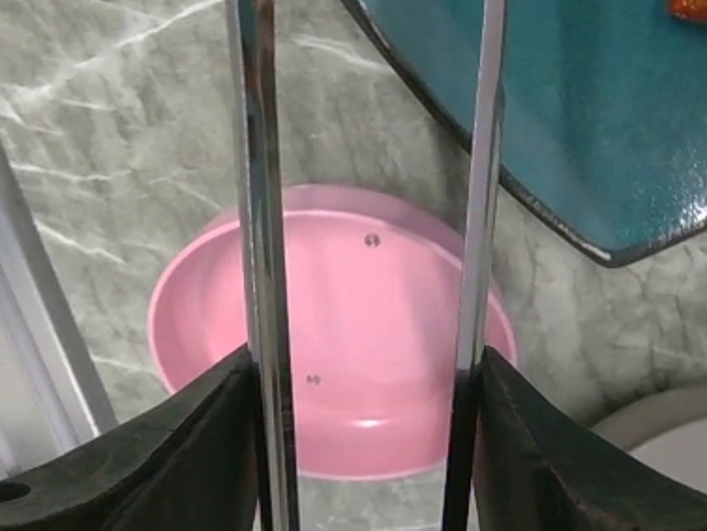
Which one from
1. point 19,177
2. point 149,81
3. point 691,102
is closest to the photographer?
point 691,102

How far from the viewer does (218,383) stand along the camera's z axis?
0.392 ft

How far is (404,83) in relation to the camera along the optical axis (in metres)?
0.218

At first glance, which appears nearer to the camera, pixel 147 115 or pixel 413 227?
pixel 413 227

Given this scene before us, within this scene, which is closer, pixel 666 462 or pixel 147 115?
pixel 147 115

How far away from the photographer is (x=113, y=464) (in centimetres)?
8.8

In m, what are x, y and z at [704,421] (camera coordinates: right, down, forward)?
(0.101, 0.045, 0.207)

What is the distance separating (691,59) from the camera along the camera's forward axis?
18.9cm

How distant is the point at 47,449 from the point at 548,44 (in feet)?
0.798

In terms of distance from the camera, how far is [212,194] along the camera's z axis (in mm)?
242

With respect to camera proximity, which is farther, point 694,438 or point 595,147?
point 694,438

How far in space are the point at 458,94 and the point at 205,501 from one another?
0.133m

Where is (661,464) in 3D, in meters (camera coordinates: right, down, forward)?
(0.109, 0.070, 0.255)

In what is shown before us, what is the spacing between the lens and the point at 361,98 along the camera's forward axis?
8.71 inches

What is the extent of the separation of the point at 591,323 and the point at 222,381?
0.158 metres

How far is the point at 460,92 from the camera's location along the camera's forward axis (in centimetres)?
19.8

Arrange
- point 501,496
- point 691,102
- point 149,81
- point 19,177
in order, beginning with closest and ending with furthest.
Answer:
point 501,496, point 691,102, point 149,81, point 19,177

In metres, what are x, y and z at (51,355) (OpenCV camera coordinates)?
(-0.112, 0.033, 0.279)

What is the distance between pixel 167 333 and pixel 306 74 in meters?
0.090

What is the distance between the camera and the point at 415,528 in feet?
0.957

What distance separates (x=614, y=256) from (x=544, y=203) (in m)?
0.025

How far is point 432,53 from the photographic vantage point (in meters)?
0.195

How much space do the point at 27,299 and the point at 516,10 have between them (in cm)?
19.4
